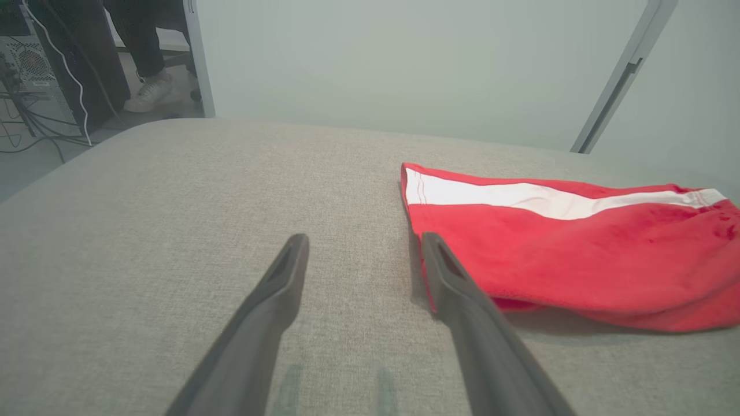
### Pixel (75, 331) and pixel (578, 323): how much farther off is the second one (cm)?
3.1

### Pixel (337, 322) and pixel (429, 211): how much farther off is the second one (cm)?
6.7

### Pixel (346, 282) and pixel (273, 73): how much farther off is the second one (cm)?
41.8

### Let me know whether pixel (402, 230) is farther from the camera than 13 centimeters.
yep

